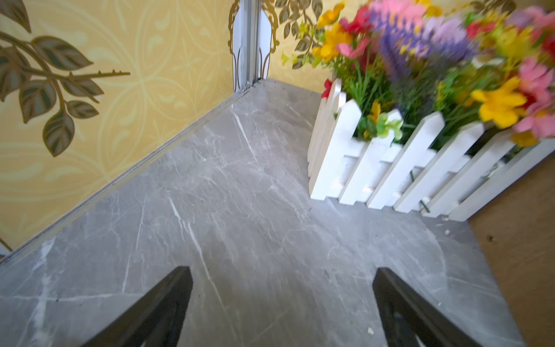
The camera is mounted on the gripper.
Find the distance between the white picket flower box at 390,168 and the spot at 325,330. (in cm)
15.3

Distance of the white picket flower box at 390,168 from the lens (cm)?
20.4

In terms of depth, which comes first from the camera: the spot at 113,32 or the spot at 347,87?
spot at 347,87

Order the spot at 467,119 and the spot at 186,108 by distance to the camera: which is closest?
spot at 467,119

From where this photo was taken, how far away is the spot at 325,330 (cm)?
14.9

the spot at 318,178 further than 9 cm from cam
yes

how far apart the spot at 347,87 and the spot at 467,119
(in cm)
10.6

